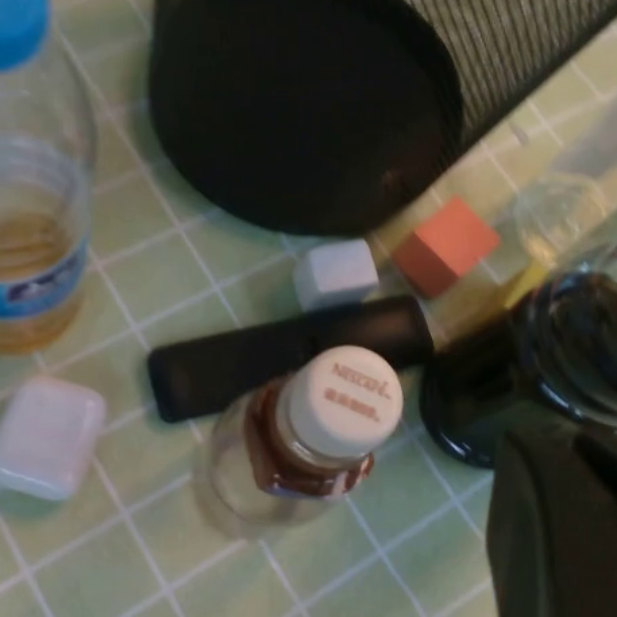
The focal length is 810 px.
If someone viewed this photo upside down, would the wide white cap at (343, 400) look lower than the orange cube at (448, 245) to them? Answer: no
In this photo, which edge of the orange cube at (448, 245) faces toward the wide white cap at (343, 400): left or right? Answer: left
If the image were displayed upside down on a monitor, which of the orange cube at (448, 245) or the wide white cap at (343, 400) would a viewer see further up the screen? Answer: the wide white cap
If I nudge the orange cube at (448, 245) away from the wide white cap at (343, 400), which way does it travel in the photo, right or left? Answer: right
